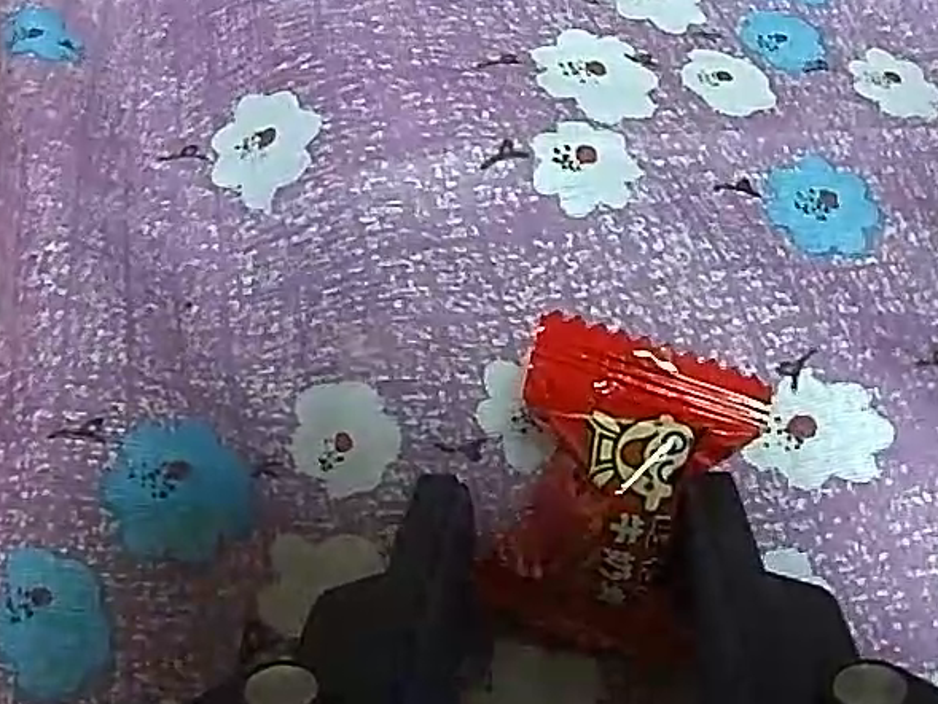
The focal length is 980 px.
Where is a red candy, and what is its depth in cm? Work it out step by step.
Position in the image: (633, 414)
Opposite edges: (564, 642), (660, 346)
Size in pixels = √((660 - 564)² + (642 - 346)²) = 311 px
Real size ≈ 3.9 cm
Distance from the camera = focal length × real size / size in pixels = 980 × 3.9 / 311 = 12.3 cm
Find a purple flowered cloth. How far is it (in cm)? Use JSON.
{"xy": [650, 11], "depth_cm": 19.8}
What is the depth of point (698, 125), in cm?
17.6
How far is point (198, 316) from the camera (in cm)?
14.4
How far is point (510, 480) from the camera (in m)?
0.130
